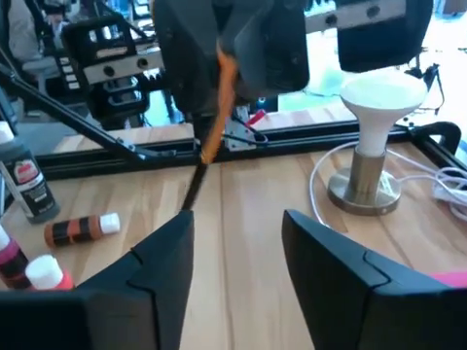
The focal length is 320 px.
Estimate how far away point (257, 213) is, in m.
0.465
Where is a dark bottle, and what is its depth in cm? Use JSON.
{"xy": [13, 157], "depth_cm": 43.8}
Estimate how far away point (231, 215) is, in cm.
46.8
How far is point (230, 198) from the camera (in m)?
0.501
